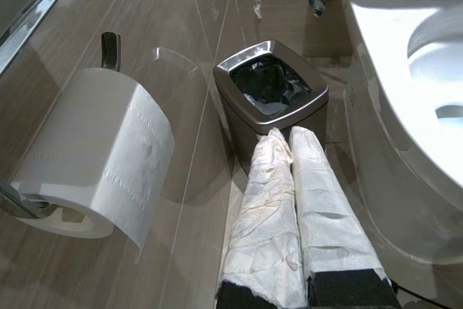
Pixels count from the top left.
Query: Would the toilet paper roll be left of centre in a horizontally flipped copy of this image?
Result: No.
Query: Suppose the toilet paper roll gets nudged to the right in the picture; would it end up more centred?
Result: Yes.
